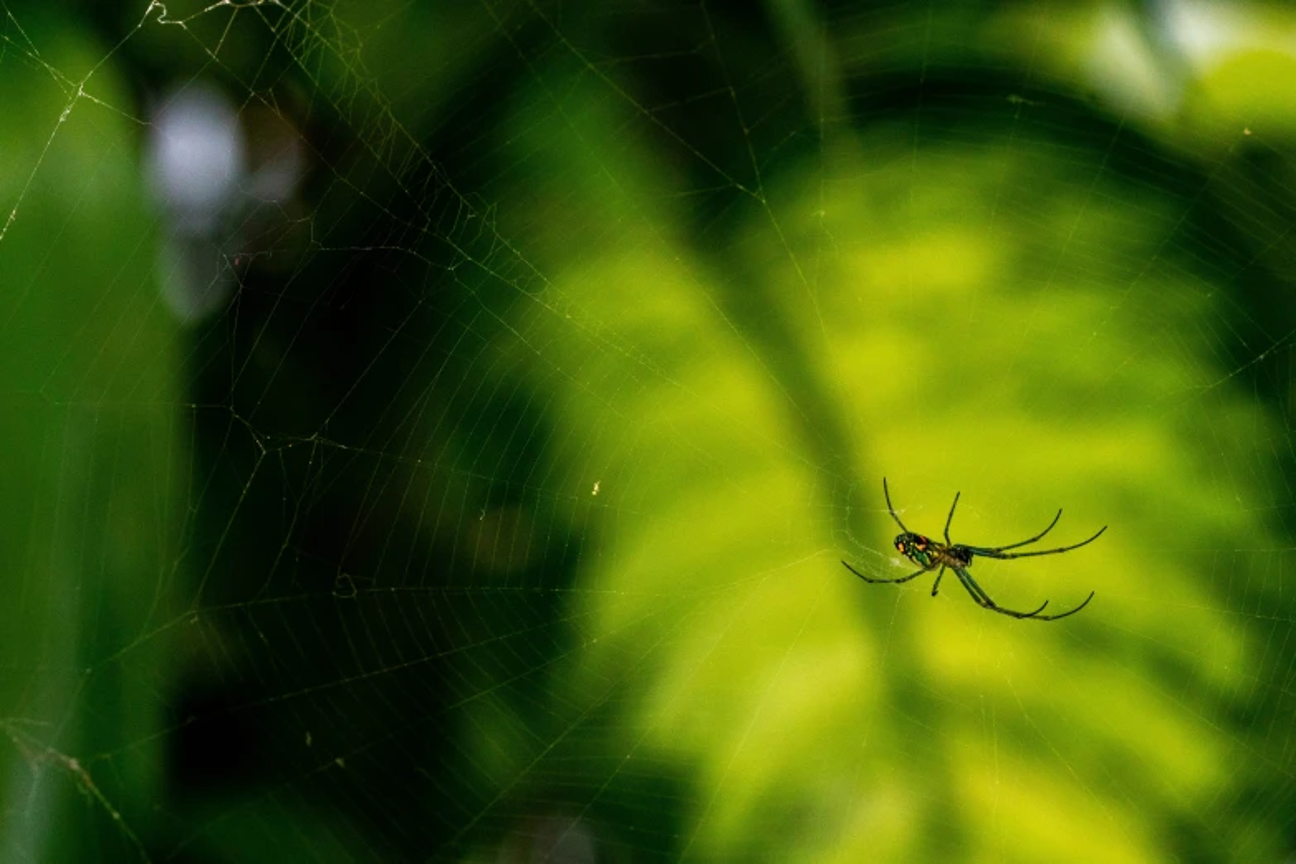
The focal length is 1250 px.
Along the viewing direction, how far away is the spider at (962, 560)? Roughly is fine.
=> 12 centimetres
